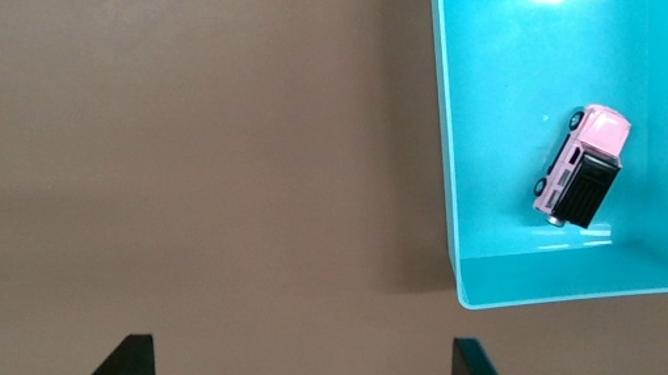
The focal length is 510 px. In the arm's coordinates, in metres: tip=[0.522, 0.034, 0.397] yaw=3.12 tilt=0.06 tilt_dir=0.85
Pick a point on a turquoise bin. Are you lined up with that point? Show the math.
Turquoise bin: at (446, 148)
Where the gripper would land: (343, 159)
Gap right in the picture ≈ 0.096 m
Gap up in the picture ≈ 0.024 m
Picture right, in the arm's axes = (cos(yaw), sin(yaw)) = (cos(3.12), sin(3.12)) = (-1.000, 0.022)
Picture up, in the arm's axes = (-sin(yaw), cos(yaw)) = (-0.022, -1.000)
Move = gap right · picture right + gap up · picture up = 0.096 · (-1.000, 0.022) + 0.024 · (-0.022, -1.000) = (-0.097, -0.022) m
Goal = tip + move = (0.522, 0.034) + (-0.097, -0.022) = (0.425, 0.012) m
Distance to move = √((-0.097)² + (-0.022)²) = 0.099 m
Lined up (within 0.02 m)? 0.099 ≥ 0.02, so no
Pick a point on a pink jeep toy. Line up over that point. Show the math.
Pink jeep toy: at (584, 168)
Where the gripper would land: (343, 159)
Gap right in the picture ≈ 0.240 m
Gap up in the picture ≈ -0.003 m
Picture right, in the arm's axes = (cos(yaw), sin(yaw)) = (cos(3.12), sin(3.12)) = (-1.000, 0.022)
Picture up, in the arm's axes = (-sin(yaw), cos(yaw)) = (-0.022, -1.000)
Move = gap right · picture right + gap up · picture up = 0.240 · (-1.000, 0.022) + (-0.003) · (-0.022, -1.000) = (-0.240, 0.008) m
Goal = tip + move = (0.522, 0.034) + (-0.240, 0.008) = (0.282, 0.042) m
Distance to move = √((-0.240)² + 0.008²) = 0.240 m
Lined up before moving (within 0.02 m)? 0.240 ≥ 0.02, so no
